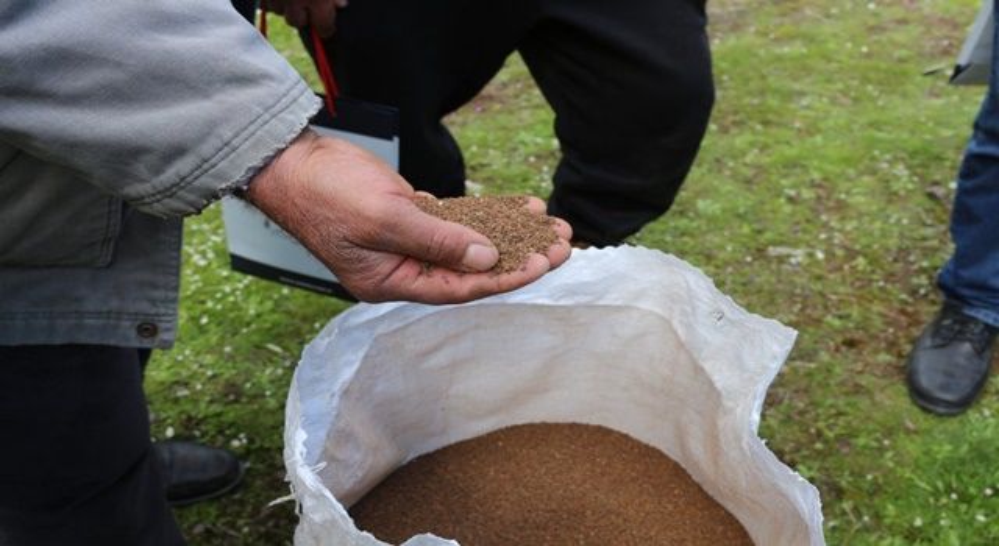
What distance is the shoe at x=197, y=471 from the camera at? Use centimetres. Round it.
200

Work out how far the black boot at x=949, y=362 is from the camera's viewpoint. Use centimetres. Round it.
215

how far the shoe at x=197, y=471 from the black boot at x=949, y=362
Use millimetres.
1067

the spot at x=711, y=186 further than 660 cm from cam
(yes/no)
No.

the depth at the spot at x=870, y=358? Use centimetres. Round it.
226

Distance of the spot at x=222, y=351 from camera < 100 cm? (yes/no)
No.

